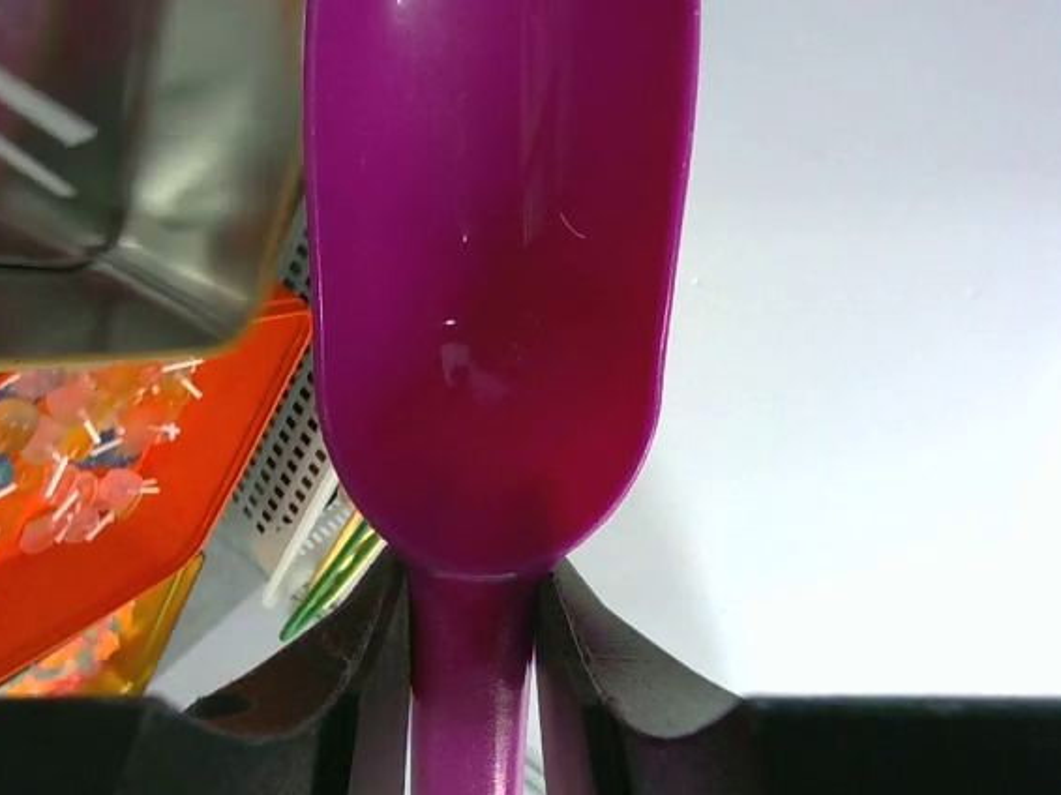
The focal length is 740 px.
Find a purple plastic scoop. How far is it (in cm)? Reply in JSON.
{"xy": [497, 149], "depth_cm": 11.2}
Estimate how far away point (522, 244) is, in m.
0.116
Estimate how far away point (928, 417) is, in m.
0.514
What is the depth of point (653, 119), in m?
0.108
